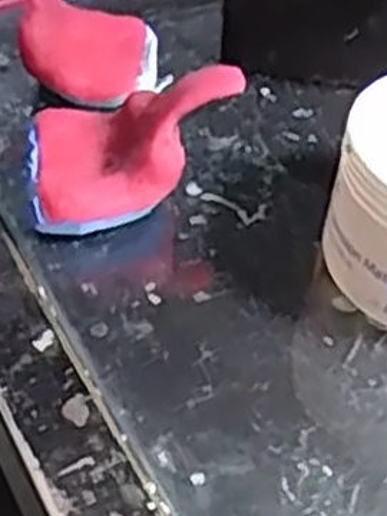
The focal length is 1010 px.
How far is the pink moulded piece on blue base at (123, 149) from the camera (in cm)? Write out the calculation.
Endpoints: (28, 147), (245, 88)
Real span ≈ 8.8 cm
Span in the image = √((245 − 28)² + (147 − 88)²) = 225 px
Distance = focal length × real span ÷ span in the image = 1010 × 8.8 ÷ 225 = 39.5 cm
